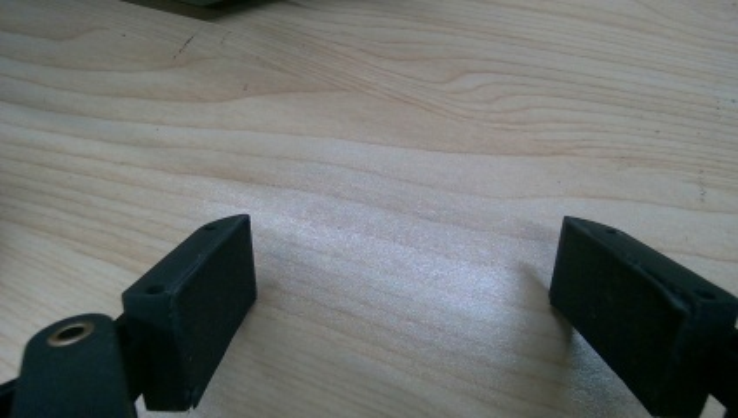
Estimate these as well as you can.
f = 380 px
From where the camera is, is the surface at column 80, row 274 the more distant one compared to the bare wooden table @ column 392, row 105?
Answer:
no
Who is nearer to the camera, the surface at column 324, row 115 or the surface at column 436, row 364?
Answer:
surface at column 436, row 364
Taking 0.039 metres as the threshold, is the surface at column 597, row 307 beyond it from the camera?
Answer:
yes
